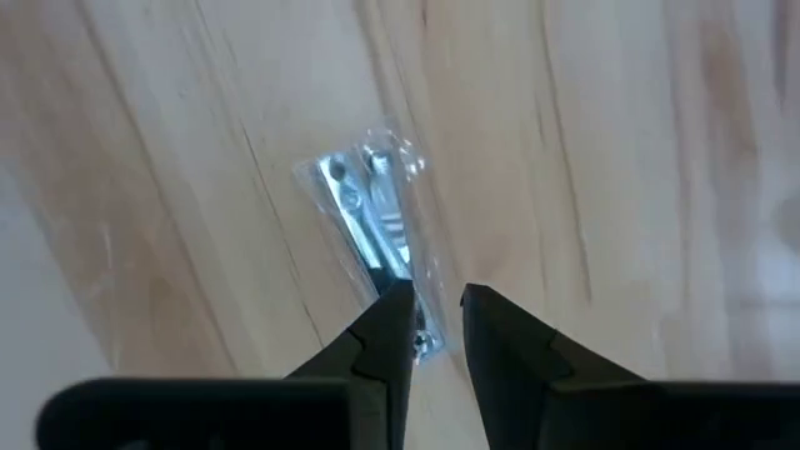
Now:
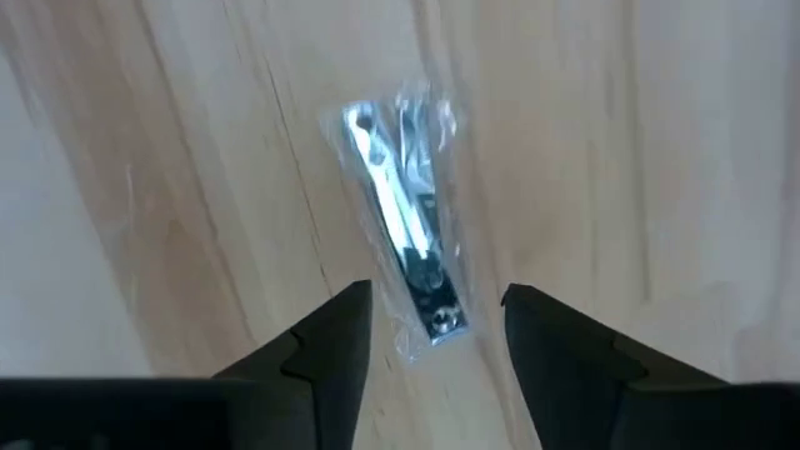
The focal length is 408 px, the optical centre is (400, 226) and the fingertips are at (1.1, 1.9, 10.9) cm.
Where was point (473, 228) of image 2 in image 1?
[439, 253]
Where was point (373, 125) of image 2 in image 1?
[345, 172]
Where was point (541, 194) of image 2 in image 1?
[495, 215]
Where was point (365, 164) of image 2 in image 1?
[340, 208]
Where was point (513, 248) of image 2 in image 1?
[475, 264]
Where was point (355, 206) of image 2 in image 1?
[335, 248]
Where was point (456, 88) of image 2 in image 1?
[415, 132]
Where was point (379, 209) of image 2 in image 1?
[356, 247]
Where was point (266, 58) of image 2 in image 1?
[240, 116]
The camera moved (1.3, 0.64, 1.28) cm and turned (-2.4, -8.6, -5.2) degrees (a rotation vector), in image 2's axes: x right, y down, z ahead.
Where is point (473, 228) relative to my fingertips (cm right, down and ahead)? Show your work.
Match in image 1: (439, 253)
Lens distortion: small
Corrected for the turn = (439, 253) rotated by (2.4, 8.6, 5.2) degrees = (500, 243)
Disparity in x = 500 - 473 = 27 px
Pixels from centre = 500 - 400 = 100 px
Depth = (focal length * move right - pixels from centre * move ahead) / disparity = (408 * 1.3 - 100 * 1.28) / 27 = (530.4 - 128) / 27 = 402.4 / 27 = 14.9 cm
Right of the camera = (x - centre x) * depth / focal length = (473 - 400) * 14.9 / 408 = 2.7 cm
Down from the camera = (y - centre y) * depth / focal length = (228 - 226) * 14.9 / 408 = 0.1 cm
From the fingertips = (right, down, depth) - fingertips = (2.7, 0.1, 14.9) - (1.1, 1.9, 10.9) = (1.6, -1.8, 4.0) cm
Between the fingers? no
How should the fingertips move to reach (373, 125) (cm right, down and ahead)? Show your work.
Match in image 1: (345, 172)
Lens distortion: small
Corrected for the turn = (345, 172) rotated by (2.4, 8.6, 5.2) degrees = (412, 153)
Disparity in x = 412 - 373 = 39 px
Pixels from centre = 412 - 400 = 12 px
Depth = (focal length * move right - pixels from centre * move ahead) / disparity = (408 * 1.3 - 12 * 1.28) / 39 = (530.4 - 15.36) / 39 = 515.04 / 39 = 13.2 cm
Right of the camera = (x - centre x) * depth / focal length = (373 - 400) * 13.2 / 408 = -0.9 cm
Down from the camera = (y - centre y) * depth / focal length = (125 - 226) * 13.2 / 408 = -3.3 cm
From the fingertips = (right, down, depth) - fingertips = (-0.9, -3.3, 13.2) - (1.1, 1.9, 10.9) = (-2.0, -5.2, 2.3) cm
Between the fingers? no
